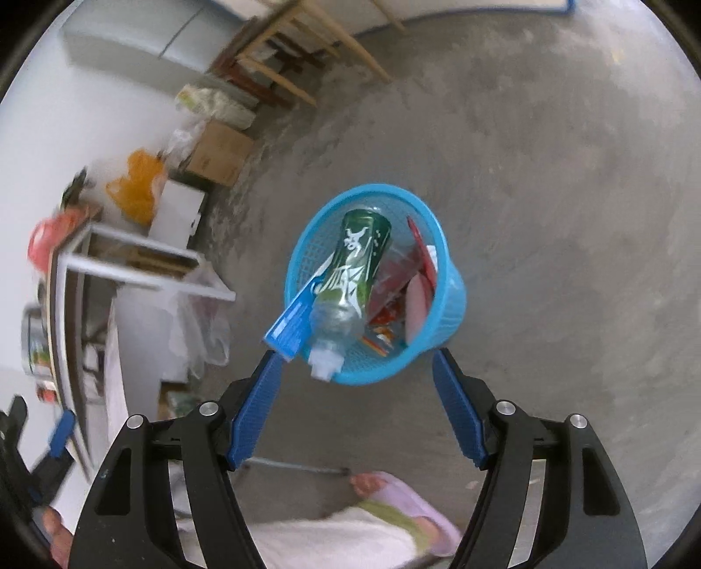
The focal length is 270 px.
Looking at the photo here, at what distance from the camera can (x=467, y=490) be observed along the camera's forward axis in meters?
0.367

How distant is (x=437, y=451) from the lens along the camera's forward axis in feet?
1.394

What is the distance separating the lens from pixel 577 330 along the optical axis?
1.109 feet

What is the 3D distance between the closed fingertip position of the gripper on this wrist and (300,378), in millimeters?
573

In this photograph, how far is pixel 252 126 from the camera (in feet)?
4.084

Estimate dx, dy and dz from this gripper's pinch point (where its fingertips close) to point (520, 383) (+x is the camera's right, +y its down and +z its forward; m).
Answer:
(0.279, 0.121, 0.249)

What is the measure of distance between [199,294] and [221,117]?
1.098 m

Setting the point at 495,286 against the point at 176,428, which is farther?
the point at 495,286

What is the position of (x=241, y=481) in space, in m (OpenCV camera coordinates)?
(-0.389, 0.660, 0.706)

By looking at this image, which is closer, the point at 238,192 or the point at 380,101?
the point at 380,101

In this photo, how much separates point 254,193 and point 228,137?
1.629 feet

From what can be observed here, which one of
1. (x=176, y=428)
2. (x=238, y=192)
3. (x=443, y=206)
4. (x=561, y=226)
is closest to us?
(x=176, y=428)

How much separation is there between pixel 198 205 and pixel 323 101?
0.936 meters

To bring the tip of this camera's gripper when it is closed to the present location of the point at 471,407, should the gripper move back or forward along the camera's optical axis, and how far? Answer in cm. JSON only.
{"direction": "back", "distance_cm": 5.5}

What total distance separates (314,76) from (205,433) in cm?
145.2

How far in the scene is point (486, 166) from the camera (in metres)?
0.493

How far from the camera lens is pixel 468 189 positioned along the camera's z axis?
1.677 ft

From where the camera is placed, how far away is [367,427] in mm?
518

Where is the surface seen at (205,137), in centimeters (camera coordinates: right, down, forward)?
(-75.7, -77.7, 107.3)

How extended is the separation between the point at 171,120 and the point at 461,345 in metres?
1.773

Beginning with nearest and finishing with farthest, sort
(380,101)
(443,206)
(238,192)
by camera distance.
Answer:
1. (443,206)
2. (380,101)
3. (238,192)

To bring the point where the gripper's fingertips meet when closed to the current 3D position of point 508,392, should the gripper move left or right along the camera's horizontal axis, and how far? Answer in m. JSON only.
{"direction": "right", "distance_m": 0.261}

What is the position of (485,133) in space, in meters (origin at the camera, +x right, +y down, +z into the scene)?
(0.306, -0.365, 0.506)

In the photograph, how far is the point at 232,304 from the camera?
91.1 centimetres

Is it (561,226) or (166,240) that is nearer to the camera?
(561,226)

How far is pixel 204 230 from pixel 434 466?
1.393m

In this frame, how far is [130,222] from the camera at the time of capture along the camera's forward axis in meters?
1.175
